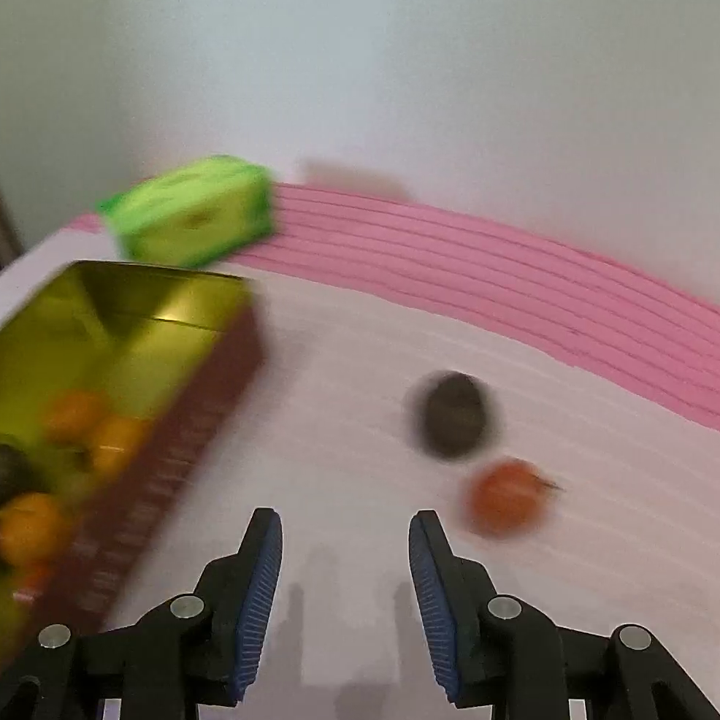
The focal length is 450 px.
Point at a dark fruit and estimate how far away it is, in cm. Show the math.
Position in the image: (456, 415)
Opposite edges: (454, 372), (454, 457)
Apparent size = 457 − 372 = 85 px
Actual size ≈ 4.0 cm
Depth = focal length × actual size / apparent size = 450 × 4.0 / 85 = 21.2 cm
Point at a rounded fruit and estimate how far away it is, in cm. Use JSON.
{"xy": [33, 528], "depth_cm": 16.4}
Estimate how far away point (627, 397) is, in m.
0.229
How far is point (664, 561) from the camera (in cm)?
16.5
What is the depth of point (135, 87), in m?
0.424
